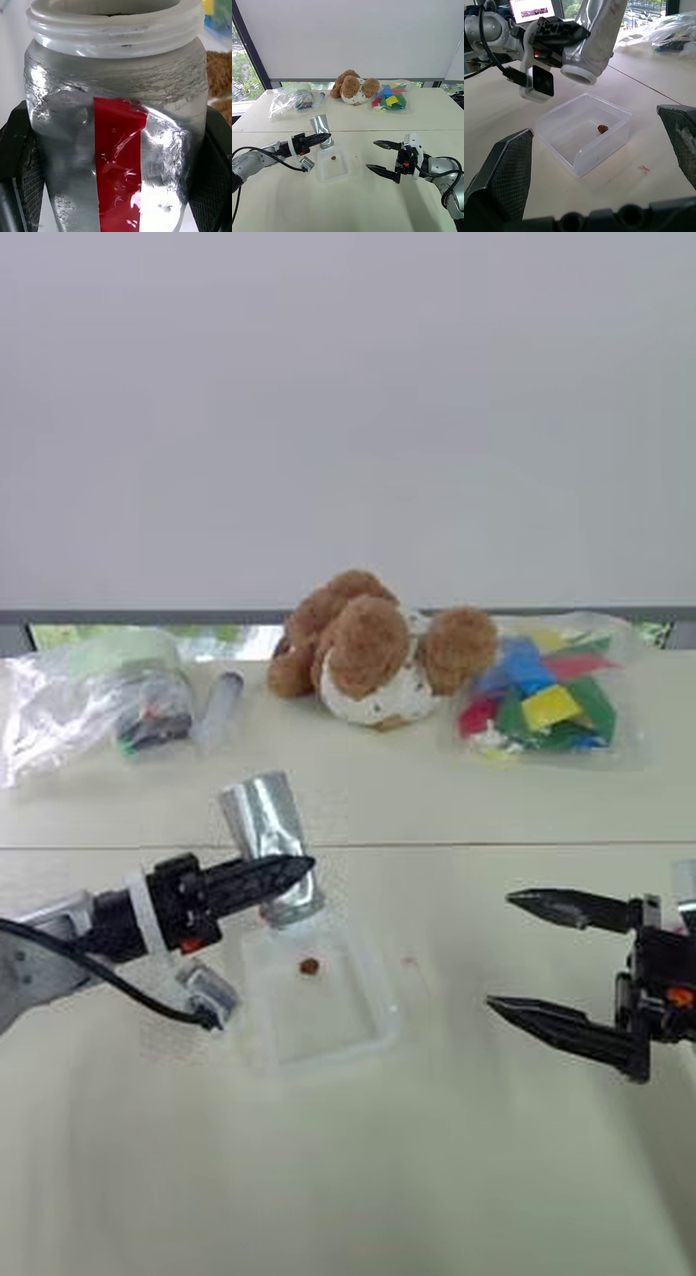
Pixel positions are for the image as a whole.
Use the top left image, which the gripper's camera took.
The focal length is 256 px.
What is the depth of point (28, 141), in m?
0.066
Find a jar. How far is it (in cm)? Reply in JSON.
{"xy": [117, 119], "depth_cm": 5.8}
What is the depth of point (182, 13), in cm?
5.7
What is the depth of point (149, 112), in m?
0.058
